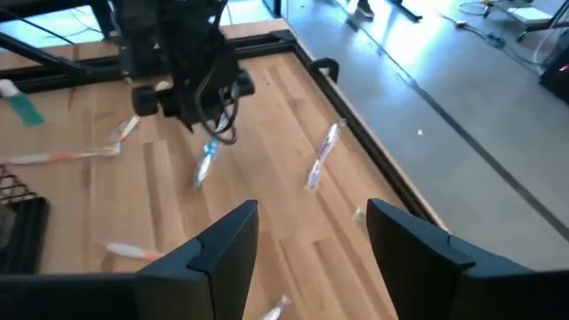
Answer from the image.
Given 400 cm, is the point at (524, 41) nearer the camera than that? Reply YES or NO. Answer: YES
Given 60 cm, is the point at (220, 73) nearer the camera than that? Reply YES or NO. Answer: YES
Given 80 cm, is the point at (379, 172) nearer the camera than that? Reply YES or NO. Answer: YES
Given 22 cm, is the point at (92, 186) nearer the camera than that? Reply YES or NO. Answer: NO
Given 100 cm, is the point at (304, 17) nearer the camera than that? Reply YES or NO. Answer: NO
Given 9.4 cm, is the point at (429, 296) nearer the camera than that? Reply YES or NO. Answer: YES
